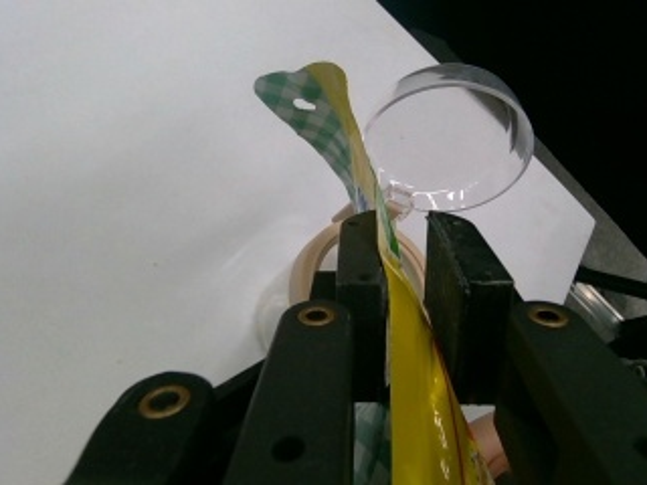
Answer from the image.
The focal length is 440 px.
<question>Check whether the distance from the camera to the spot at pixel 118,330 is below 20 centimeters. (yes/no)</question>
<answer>No.</answer>
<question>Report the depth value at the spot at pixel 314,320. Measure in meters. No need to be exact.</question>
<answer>Approximately 0.08 meters.</answer>
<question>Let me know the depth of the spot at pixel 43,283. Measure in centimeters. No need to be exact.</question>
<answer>Approximately 26 centimeters.</answer>
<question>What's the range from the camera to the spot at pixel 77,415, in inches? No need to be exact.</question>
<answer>Approximately 9 inches.</answer>
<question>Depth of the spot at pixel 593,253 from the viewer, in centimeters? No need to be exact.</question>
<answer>Approximately 145 centimeters.</answer>
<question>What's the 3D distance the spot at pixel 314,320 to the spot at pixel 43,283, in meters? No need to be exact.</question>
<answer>Approximately 0.24 meters.</answer>
